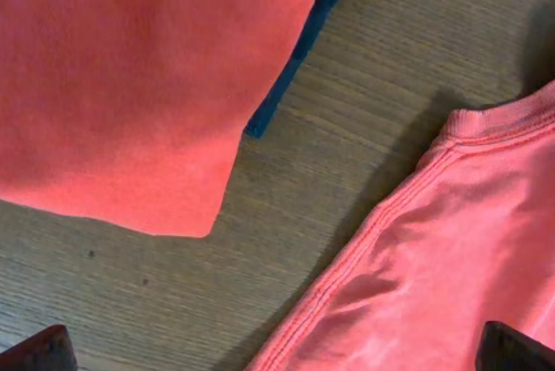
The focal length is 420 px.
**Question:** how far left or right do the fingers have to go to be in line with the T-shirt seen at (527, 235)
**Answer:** Right: 13.4 cm.

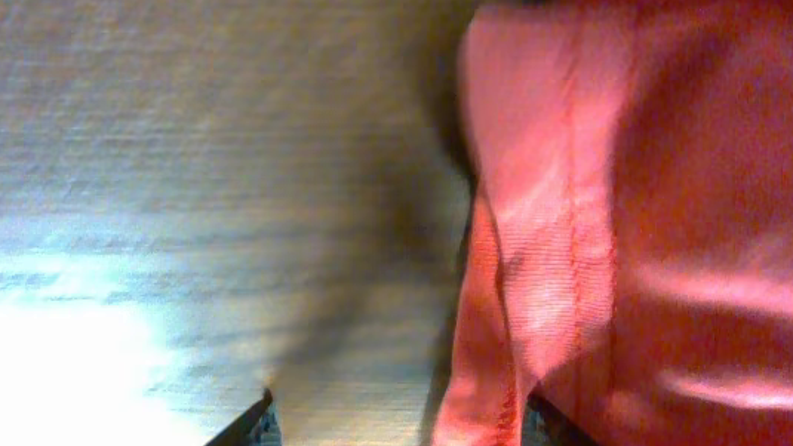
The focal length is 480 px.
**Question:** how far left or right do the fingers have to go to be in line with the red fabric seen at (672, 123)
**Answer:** Right: 4.3 cm.

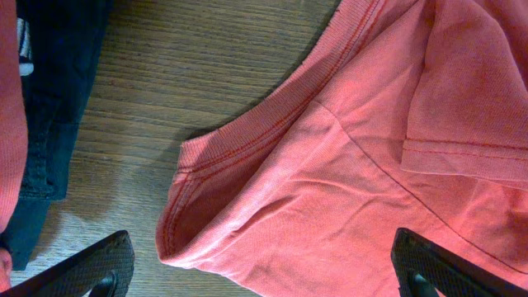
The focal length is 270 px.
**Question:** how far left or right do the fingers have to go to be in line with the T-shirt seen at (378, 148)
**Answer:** Right: 7.0 cm.

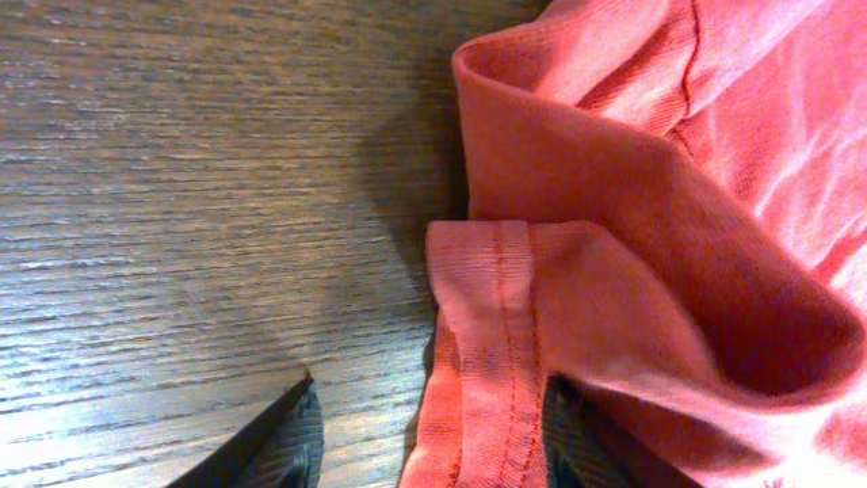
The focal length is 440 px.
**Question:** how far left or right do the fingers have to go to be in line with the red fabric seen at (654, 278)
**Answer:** Right: 4.3 cm.

